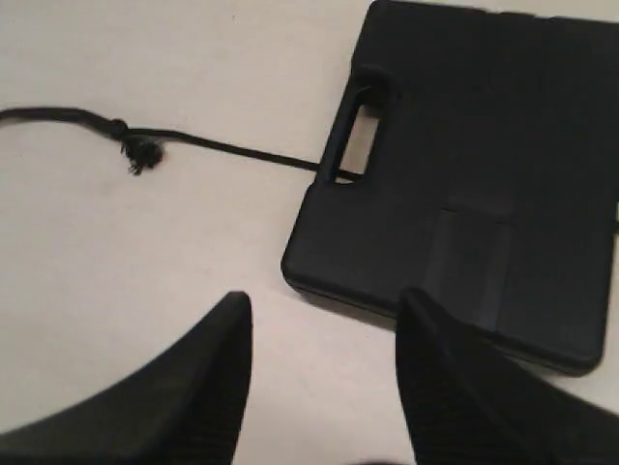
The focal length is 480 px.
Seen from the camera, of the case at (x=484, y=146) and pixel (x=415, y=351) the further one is the case at (x=484, y=146).
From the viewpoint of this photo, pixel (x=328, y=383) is 359 millimetres away.
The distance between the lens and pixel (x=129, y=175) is 468 millimetres.
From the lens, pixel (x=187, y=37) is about 540 millimetres away.
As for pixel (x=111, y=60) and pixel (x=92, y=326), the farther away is pixel (x=111, y=60).
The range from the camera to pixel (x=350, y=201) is 348 millimetres.
